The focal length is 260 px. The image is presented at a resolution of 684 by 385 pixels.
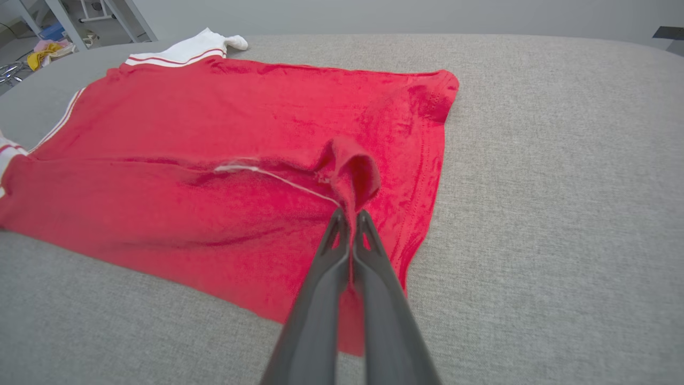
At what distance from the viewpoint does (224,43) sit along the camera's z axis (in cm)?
33.4

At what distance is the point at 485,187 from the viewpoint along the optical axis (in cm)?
18.1

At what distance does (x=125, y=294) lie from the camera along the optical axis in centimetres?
17.8

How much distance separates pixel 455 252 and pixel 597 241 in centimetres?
8.6

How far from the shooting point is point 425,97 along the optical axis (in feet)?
0.689

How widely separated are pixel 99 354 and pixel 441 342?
0.706 feet

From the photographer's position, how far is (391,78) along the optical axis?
0.818 feet

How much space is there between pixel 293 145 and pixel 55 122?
1.122 ft

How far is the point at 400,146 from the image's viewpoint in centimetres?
19.6

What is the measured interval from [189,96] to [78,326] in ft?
0.744

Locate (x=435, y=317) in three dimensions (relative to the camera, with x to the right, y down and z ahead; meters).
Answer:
(0.053, 0.069, 0.144)

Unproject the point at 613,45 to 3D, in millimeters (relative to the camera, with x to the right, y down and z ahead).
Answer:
(311, -168, 277)

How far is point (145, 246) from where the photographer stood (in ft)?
0.621

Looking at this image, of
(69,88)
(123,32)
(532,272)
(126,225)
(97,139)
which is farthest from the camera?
(123,32)

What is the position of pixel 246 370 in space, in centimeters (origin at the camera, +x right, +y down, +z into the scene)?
(-5.3, 10.0, 14.5)

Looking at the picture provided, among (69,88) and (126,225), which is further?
(69,88)

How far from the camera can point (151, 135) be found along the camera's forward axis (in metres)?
0.252

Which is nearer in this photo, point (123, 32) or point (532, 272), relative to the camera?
point (532, 272)

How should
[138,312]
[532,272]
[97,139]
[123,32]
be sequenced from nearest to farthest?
[532,272] → [138,312] → [97,139] → [123,32]

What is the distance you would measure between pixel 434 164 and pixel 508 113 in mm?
92

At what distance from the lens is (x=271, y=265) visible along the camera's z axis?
0.165m

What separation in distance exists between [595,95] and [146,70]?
496mm

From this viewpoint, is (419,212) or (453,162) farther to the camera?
(453,162)
